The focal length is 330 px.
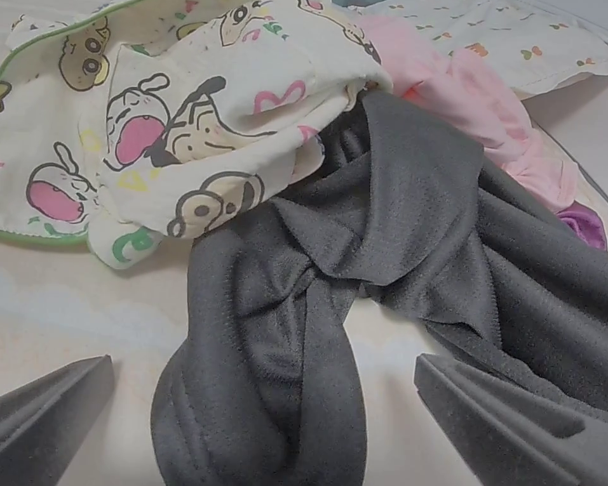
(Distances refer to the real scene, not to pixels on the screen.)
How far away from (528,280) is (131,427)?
160 mm

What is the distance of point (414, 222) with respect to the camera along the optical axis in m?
0.118

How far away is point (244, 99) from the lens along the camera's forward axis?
0.100 m

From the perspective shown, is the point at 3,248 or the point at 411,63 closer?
the point at 3,248

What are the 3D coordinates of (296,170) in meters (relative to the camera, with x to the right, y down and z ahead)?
(-0.003, -0.028, 0.126)

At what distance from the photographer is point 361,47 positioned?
0.136 metres

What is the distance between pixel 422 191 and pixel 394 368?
0.247 feet

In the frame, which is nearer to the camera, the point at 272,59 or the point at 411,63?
the point at 272,59

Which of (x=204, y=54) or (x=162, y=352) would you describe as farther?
(x=204, y=54)

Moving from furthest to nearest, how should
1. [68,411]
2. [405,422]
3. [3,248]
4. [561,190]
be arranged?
[561,190] > [405,422] > [3,248] > [68,411]

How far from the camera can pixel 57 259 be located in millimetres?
103

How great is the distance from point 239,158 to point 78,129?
9.3cm

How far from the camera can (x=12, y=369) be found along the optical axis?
0.249 feet

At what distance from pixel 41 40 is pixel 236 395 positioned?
168 millimetres

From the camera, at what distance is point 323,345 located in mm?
114

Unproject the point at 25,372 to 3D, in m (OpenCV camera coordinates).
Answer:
(-0.084, 0.043, 0.078)

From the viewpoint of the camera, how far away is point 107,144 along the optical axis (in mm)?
132

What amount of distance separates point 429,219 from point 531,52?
2.094 ft

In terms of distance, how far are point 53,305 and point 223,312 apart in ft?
0.200

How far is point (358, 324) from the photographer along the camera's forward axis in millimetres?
147

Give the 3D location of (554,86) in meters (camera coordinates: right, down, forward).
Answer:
(0.467, -0.265, 0.484)

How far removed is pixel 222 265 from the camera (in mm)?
106

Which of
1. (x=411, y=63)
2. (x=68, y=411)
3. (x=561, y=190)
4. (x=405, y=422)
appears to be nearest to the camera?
(x=68, y=411)
